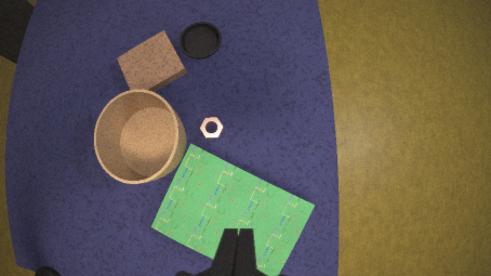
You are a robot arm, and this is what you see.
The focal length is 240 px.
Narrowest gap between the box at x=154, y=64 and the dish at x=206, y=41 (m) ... 0.01
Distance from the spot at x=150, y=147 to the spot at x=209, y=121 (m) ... 0.11
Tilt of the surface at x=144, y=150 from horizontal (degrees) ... 0
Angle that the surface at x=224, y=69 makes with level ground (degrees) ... 0
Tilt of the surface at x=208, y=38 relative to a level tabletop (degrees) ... 1
